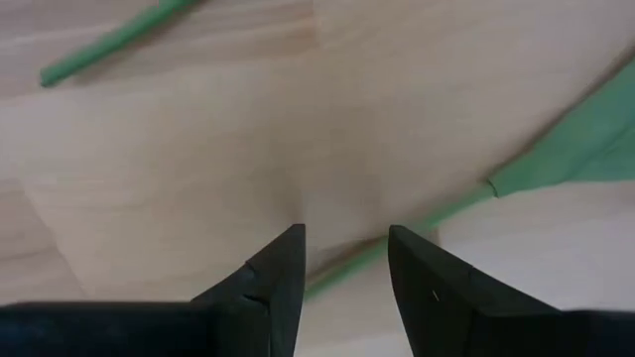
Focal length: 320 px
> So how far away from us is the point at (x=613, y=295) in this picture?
13 cm.
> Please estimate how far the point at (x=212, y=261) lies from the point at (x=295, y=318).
4 cm.
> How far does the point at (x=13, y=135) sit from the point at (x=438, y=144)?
13 cm.
